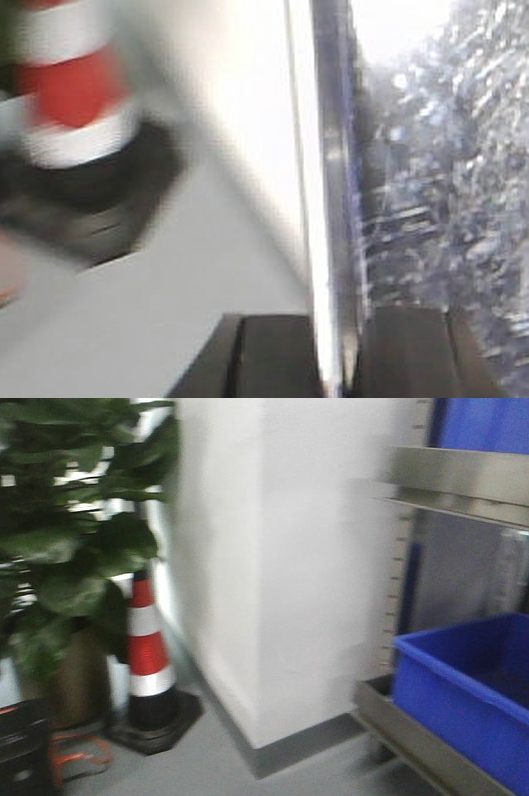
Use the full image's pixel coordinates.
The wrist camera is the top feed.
Of the surface at x=356, y=371 and the surface at x=497, y=11, the camera is closer to the surface at x=356, y=371.
In the real scene, the surface at x=451, y=329 and the surface at x=490, y=181 are separated by 6.7 centimetres, point to point.
The camera depth at the surface at x=393, y=219 is 16.0 centimetres.
